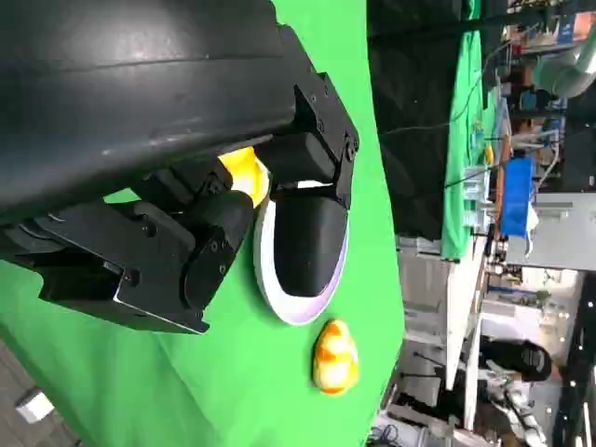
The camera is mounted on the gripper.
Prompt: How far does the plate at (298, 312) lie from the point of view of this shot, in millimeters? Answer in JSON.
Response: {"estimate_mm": 439}

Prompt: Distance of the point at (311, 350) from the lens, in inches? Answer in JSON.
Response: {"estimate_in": 19.8}

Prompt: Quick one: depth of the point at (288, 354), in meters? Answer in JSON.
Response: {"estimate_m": 0.452}

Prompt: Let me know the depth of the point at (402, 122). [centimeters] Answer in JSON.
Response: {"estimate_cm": 98.1}

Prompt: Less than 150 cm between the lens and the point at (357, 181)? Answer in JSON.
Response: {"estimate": true}

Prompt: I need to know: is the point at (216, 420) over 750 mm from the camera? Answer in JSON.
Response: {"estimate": false}

